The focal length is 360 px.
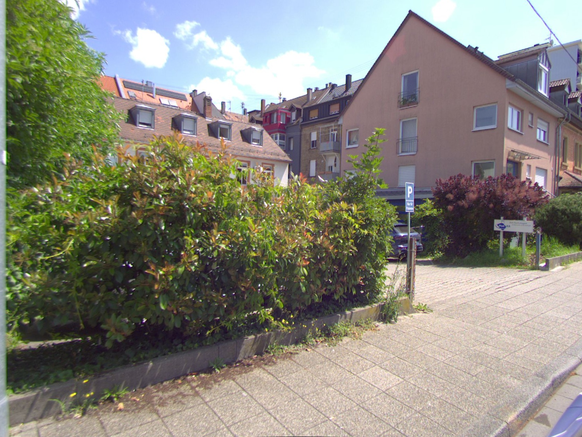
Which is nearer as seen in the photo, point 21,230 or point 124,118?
point 21,230

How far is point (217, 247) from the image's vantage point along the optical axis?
277 cm

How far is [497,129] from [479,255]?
9806mm

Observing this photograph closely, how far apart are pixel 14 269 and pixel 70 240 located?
461mm

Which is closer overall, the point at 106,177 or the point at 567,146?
the point at 106,177

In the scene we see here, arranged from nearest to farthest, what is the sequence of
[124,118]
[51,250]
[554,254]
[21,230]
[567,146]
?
[51,250] < [21,230] < [124,118] < [554,254] < [567,146]

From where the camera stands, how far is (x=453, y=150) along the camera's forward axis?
63.7 feet

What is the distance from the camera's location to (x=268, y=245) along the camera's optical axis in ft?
9.82

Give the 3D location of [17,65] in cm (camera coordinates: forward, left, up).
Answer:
(236, 175, 94)

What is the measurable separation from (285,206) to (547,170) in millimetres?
23771

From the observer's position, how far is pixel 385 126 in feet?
12.9

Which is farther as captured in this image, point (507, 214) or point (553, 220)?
point (553, 220)

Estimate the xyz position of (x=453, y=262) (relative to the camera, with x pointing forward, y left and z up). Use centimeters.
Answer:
(1138, -518, -134)

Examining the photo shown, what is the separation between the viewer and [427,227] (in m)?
15.1

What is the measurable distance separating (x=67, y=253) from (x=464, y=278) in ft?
25.1

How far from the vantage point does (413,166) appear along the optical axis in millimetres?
21437

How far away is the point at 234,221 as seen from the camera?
2950mm

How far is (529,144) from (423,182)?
579 centimetres

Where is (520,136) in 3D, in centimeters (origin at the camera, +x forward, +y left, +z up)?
(1849, -1201, 412)

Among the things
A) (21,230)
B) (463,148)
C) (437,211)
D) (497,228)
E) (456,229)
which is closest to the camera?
(21,230)

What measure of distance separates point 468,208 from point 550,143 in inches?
575

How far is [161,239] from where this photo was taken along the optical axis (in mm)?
2561

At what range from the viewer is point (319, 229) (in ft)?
12.4
